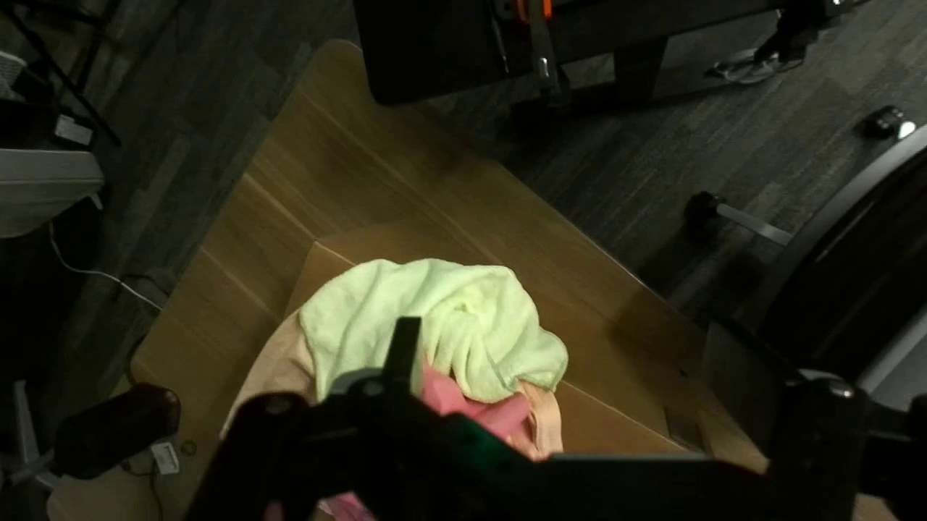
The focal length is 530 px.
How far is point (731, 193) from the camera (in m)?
1.372
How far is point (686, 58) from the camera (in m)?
1.344
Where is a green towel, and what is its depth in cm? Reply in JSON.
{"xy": [487, 344], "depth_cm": 50.1}
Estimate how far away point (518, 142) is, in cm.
150.0
